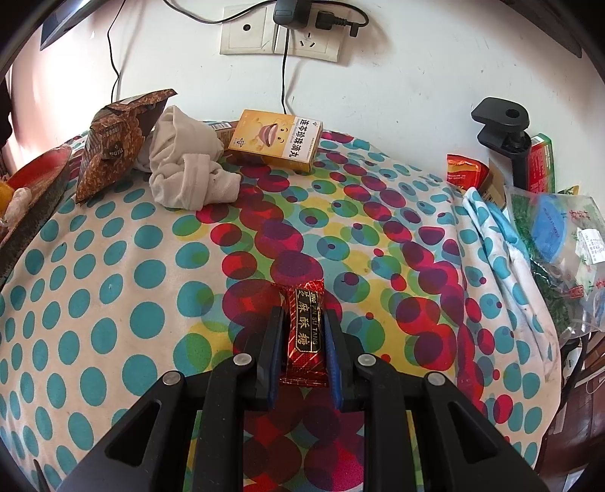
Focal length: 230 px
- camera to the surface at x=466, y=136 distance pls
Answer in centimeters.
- Around 25.1 centimeters.
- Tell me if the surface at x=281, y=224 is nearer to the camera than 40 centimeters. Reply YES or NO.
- YES.
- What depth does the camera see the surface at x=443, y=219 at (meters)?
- The depth is 0.214 meters.
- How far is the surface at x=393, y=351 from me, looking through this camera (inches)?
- The surface at x=393, y=351 sits about 5.2 inches away.
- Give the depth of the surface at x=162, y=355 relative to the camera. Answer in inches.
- The surface at x=162, y=355 sits about 4.3 inches away.
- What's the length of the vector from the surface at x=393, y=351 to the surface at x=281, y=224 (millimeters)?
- Roughly 128 millimeters.
